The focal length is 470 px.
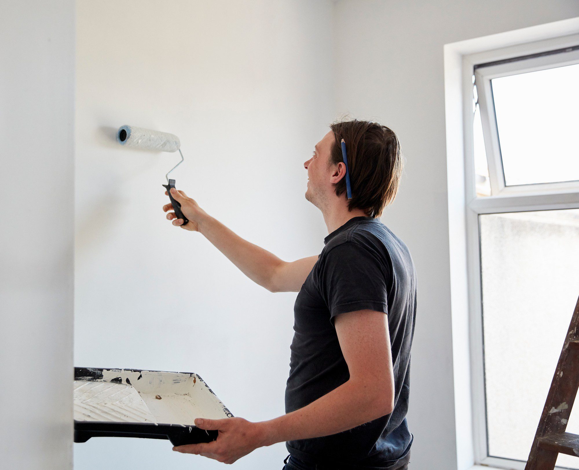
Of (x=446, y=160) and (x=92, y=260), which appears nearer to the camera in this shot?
(x=92, y=260)

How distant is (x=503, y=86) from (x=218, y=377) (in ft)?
6.13

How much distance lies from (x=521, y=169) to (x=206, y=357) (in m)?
1.72

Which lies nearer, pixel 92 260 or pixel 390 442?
pixel 390 442

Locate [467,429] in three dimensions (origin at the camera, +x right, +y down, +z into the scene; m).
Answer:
(0.80, 0.87, 2.13)

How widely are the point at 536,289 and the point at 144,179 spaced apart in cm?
176

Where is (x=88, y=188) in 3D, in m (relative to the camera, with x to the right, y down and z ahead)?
(-0.51, -0.12, 1.21)

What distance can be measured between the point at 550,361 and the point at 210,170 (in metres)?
1.68

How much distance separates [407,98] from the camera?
217 centimetres

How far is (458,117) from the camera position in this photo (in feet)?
7.29

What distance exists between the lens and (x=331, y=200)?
1.17m

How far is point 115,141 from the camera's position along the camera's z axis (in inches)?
50.4

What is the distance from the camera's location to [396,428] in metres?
1.07

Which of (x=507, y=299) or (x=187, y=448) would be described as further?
(x=507, y=299)

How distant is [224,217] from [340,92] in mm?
1085

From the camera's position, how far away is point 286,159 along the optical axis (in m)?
1.98

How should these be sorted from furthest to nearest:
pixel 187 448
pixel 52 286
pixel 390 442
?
pixel 390 442, pixel 187 448, pixel 52 286

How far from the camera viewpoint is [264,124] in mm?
1857

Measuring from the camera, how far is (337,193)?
1.15m

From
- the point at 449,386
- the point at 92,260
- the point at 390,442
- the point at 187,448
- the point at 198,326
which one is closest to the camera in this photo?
the point at 187,448

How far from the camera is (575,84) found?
212 cm

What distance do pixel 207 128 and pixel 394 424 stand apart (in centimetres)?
107

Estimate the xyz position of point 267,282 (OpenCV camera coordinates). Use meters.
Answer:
(-0.07, 0.14, 1.43)
